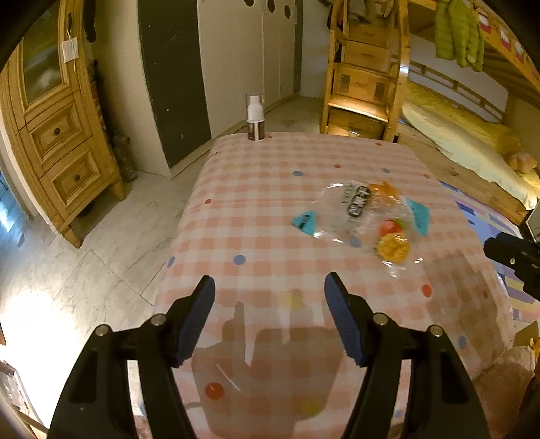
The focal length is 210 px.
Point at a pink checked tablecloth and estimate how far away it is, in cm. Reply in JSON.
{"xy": [270, 236], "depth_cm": 21.6}
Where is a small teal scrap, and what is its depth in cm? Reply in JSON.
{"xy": [304, 222], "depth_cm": 22.8}
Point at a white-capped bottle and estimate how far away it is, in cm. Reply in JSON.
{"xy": [255, 119], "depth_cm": 33.8}
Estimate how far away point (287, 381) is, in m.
0.122
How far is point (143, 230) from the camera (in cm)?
79.8
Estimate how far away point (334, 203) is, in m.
0.251
